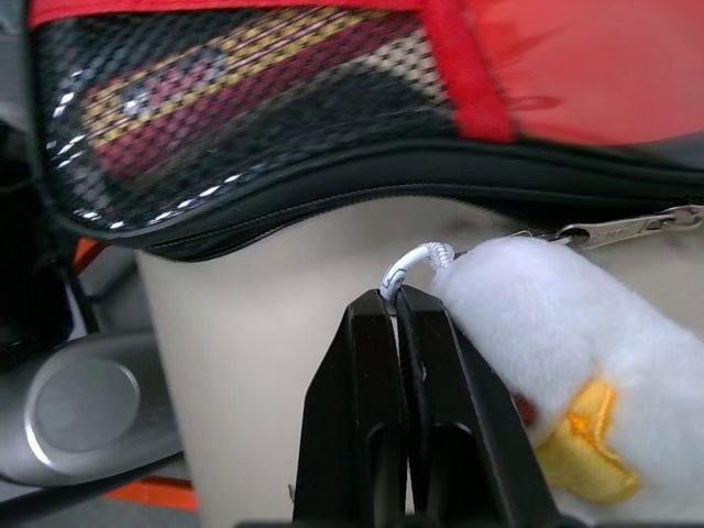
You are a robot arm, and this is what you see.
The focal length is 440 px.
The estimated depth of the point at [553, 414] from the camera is 72 mm.
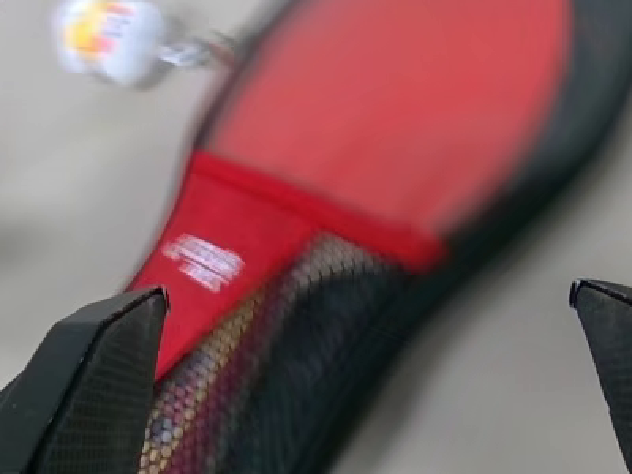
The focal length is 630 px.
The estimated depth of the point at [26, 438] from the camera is 60 mm.
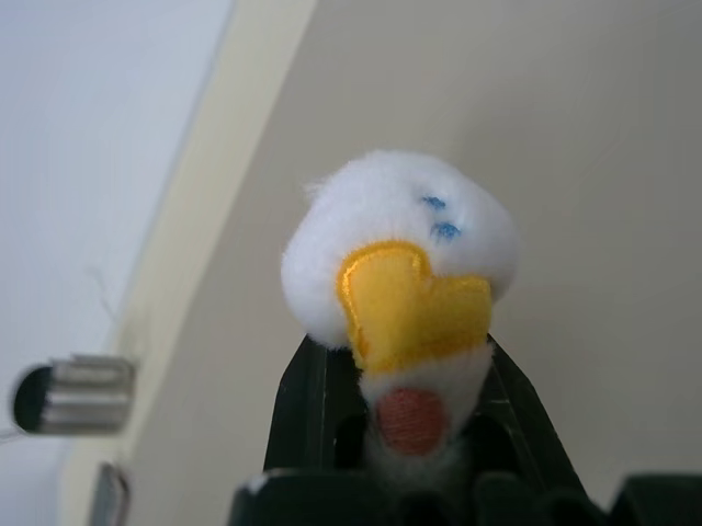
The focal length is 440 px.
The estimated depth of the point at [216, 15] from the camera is 505 mm.
